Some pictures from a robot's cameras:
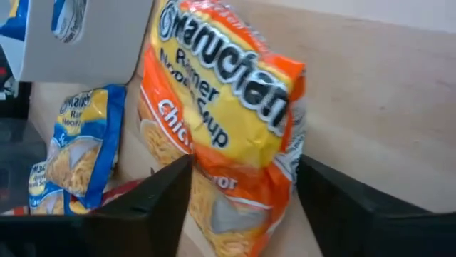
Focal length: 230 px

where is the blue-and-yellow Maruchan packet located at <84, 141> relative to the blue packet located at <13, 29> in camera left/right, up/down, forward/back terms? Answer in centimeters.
right 1.7, down 8.7 and forward 5.8
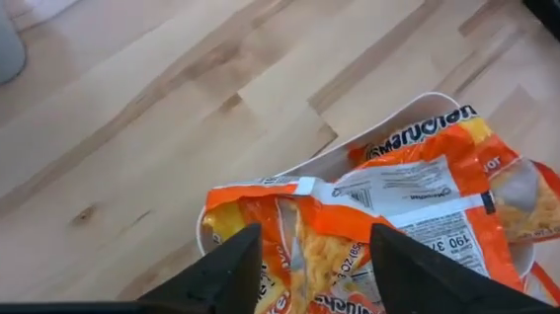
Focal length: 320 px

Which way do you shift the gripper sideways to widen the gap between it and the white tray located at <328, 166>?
left
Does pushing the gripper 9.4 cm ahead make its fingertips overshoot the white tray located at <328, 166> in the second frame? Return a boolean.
False
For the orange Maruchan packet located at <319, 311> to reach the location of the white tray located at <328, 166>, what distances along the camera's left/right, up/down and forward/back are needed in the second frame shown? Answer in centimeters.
right 1.9, up 7.6 and forward 11.8
